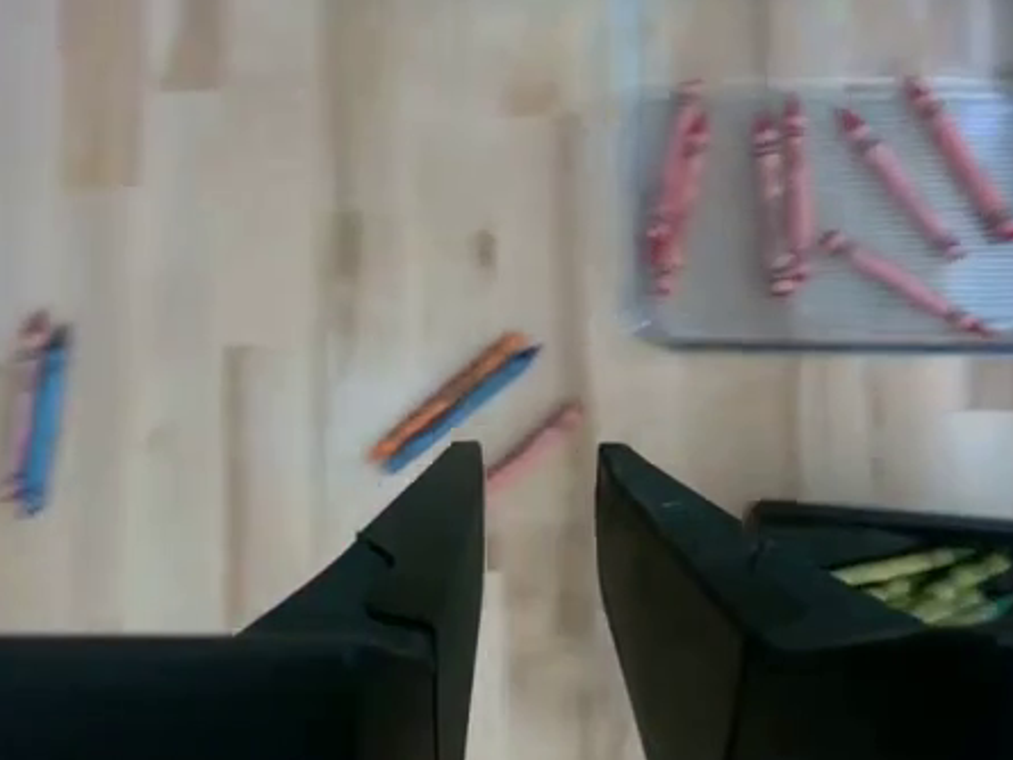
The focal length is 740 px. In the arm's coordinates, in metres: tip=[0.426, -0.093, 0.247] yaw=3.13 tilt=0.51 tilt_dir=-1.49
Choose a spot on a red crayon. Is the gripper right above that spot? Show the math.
Red crayon: at (1000, 224)
Where the gripper would land: (528, 473)
Error right in the image ≈ 0.225 m
Error up in the image ≈ 0.117 m
Image right, in the arm's axes = (cos(yaw), sin(yaw)) = (cos(3.13), sin(3.13)) = (-1.000, 0.012)
Image up, in the arm's axes = (-sin(yaw), cos(yaw)) = (-0.012, -1.000)
Move = error right × image right + error up × image up = 0.225 × (-1.000, 0.012) + 0.117 × (-0.012, -1.000) = (-0.226, -0.114) m
Goal = tip + move = (0.426, -0.093) + (-0.226, -0.114) = (0.200, -0.207) m
Length of the move = √((-0.226)² + (-0.114)²) = 0.253 m
Lined up (within 0.02 m)? 0.253 ≥ 0.02, so no
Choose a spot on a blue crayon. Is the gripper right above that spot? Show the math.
Blue crayon: at (60, 344)
Where the gripper would land: (528, 473)
Error right in the image ≈ -0.229 m
Error up in the image ≈ 0.061 m
Image right, in the arm's axes = (cos(yaw), sin(yaw)) = (cos(3.13), sin(3.13)) = (-1.000, 0.012)
Image up, in the arm's axes = (-sin(yaw), cos(yaw)) = (-0.012, -1.000)
Move = error right × image right + error up × image up = -0.229 × (-1.000, 0.012) + 0.061 × (-0.012, -1.000) = (0.228, -0.064) m
Goal = tip + move = (0.426, -0.093) + (0.228, -0.064) = (0.654, -0.157) m
Length of the move = √(0.228² + (-0.064)²) = 0.237 m
Lined up (within 0.02 m)? 0.237 ≥ 0.02, so no
